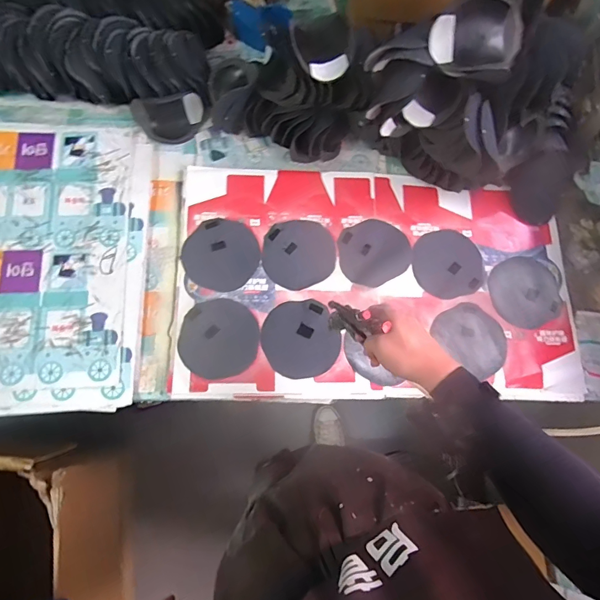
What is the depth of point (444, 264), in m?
0.817
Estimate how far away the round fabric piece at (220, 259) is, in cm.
78.6
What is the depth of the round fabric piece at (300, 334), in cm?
75.4
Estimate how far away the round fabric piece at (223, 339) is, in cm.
74.2
